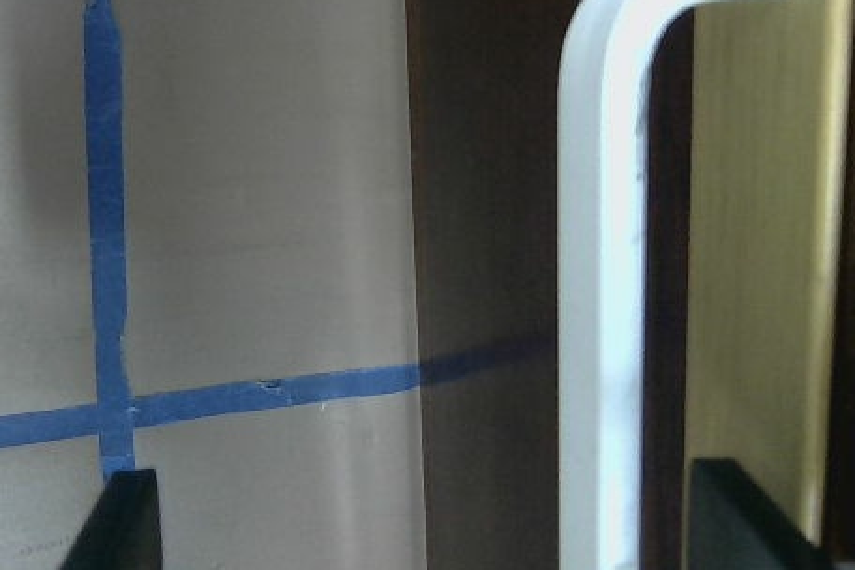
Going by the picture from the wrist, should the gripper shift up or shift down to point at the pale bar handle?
Up.
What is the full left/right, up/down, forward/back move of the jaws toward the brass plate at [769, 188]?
Right 5.2cm, up 5.8cm, back 2.1cm.
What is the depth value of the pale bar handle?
Approx. 12.7cm.
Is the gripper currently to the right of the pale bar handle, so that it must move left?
No.
